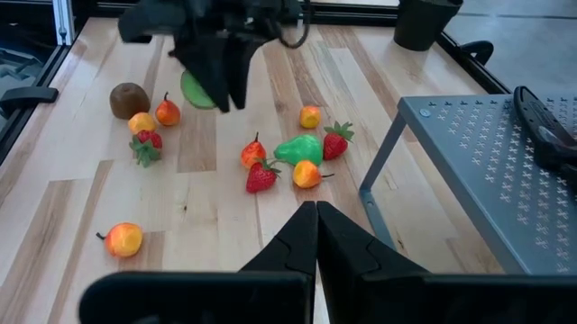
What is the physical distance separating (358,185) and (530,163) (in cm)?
17.4

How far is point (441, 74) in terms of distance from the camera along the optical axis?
56.6 cm

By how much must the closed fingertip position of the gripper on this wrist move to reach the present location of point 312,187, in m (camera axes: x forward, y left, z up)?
(0.239, -0.017, -0.010)

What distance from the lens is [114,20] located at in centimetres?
56.3

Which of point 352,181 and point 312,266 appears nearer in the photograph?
point 312,266

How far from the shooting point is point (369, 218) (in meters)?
0.330

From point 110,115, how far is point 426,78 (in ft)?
1.742

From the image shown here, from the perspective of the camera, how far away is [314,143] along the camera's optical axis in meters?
0.367

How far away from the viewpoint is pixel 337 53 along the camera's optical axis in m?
0.571

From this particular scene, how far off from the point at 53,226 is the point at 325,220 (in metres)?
0.313

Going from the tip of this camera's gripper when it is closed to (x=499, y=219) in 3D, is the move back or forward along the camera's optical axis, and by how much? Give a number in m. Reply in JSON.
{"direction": "forward", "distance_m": 0.068}

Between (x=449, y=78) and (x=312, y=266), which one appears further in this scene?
(x=449, y=78)

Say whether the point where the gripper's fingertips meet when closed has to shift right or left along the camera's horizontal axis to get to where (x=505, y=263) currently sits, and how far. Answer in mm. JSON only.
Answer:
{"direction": "right", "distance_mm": 113}

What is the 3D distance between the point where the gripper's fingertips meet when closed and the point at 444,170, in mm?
143

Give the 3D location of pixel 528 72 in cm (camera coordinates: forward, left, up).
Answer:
(250.6, -206.9, 78.7)

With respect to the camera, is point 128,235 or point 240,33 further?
point 240,33

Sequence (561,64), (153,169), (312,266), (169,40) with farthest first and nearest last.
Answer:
(561,64), (169,40), (153,169), (312,266)

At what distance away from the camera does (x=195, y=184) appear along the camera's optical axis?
33.4cm

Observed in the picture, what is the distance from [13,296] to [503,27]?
13.536 ft

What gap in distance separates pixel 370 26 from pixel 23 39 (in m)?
0.691

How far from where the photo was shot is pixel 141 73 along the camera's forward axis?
461 mm

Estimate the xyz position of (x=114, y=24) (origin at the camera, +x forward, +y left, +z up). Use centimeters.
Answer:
(55.3, 33.2, 26.5)

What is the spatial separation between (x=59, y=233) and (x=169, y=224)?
0.332 ft

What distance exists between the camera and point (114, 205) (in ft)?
0.998

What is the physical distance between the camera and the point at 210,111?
0.419 metres

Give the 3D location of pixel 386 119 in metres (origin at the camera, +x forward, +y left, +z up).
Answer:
(0.452, -0.150, 0.069)

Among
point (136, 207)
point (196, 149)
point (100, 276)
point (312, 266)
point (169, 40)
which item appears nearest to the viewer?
point (312, 266)
